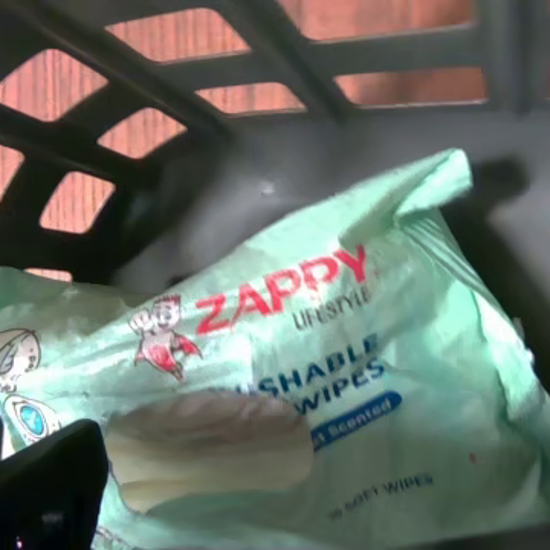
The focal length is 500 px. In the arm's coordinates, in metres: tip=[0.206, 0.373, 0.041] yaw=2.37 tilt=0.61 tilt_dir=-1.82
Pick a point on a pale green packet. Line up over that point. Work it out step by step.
Pale green packet: pixel (342, 318)
Spot straight below the gripper: (333, 451)
Offset right in the image: about 0.007 m
Offset up in the image: about 0.026 m
Image right, in the arm's axes = (cos(yaw), sin(yaw)) = (cos(2.37), sin(2.37)) = (-0.717, 0.697)
Image up, in the arm's axes = (-sin(yaw), cos(yaw)) = (-0.697, -0.717)
Move = offset right * image right + offset up * image up = 0.007 * (-0.717, 0.697) + 0.026 * (-0.697, -0.717) = (-0.023, -0.014) m
New position = tip + move = (0.206, 0.373) + (-0.023, -0.014) = (0.183, 0.359) m
Length of the move = sqrt((-0.023)^2 + (-0.014)^2) = 0.027 m
Lined up before the move (within 0.02 m)? 0.027 >= 0.02, so no
